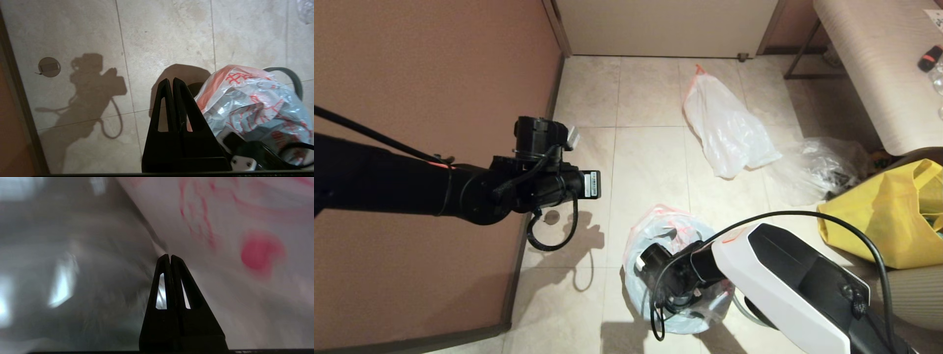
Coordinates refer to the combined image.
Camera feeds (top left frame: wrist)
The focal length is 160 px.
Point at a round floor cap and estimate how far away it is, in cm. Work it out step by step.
Location: (49, 67)
Edge pixels: (49, 57), (49, 77)
Apparent size = 77 - 57 = 20 px
Physical size: about 6.0 cm
Depth = focal length * physical size / apparent size = 160 * 6.0 / 20 = 48.0 cm
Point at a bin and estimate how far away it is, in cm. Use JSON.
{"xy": [195, 88], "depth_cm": 56.1}
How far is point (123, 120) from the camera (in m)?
0.541
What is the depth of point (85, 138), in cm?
52.7
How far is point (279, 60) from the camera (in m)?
0.607
